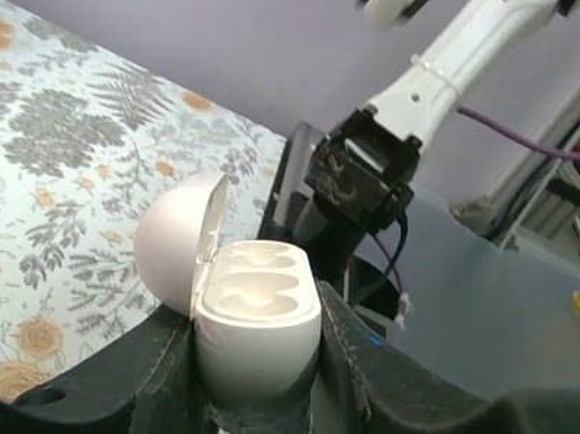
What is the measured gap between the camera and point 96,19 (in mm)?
735

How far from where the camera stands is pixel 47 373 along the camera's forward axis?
33.7 cm

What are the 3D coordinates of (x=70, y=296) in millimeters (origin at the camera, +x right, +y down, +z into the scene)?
(-152, 55, 390)

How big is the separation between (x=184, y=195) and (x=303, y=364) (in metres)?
0.04

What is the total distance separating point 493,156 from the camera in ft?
2.59

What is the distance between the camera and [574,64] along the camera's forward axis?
71.5 cm

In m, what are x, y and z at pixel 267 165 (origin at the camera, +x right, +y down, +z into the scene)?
(-0.027, -0.061, 0.671)

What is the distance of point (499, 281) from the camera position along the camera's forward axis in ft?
2.33

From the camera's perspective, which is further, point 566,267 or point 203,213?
point 566,267

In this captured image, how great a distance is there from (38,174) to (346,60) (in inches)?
16.66

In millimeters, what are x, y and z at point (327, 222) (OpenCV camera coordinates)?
(32, 4, 509)

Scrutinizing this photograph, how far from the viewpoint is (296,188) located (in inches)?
25.73

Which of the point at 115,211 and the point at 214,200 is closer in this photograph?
the point at 214,200

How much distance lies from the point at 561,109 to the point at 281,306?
0.73m

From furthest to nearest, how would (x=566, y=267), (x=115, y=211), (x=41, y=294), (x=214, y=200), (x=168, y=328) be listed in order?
(x=566, y=267), (x=115, y=211), (x=41, y=294), (x=214, y=200), (x=168, y=328)

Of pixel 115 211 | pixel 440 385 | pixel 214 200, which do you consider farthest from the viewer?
pixel 115 211

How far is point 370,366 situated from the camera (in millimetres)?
88

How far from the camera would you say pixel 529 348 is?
62.1 centimetres

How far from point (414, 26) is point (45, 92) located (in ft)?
1.44

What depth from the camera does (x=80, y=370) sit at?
0.264 ft

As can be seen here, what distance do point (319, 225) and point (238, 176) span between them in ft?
0.47

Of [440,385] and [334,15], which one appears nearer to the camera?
[440,385]

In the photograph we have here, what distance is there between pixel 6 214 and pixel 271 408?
1.252ft
